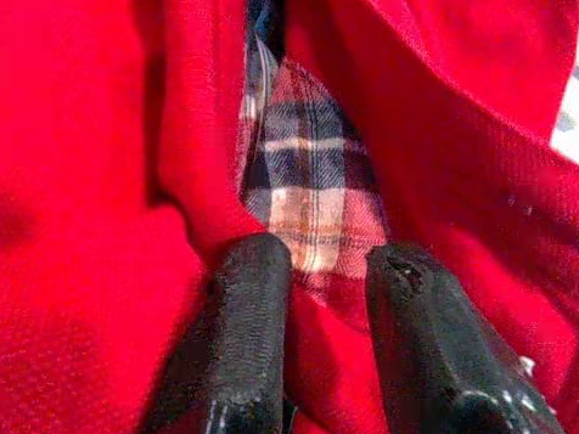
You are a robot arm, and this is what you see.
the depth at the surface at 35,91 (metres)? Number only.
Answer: 0.081
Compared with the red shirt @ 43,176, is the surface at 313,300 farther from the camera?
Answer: Yep.
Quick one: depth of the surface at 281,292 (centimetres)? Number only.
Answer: 7.9
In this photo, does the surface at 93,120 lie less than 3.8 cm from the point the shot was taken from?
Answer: Nope.
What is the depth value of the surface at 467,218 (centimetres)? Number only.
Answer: 10.8
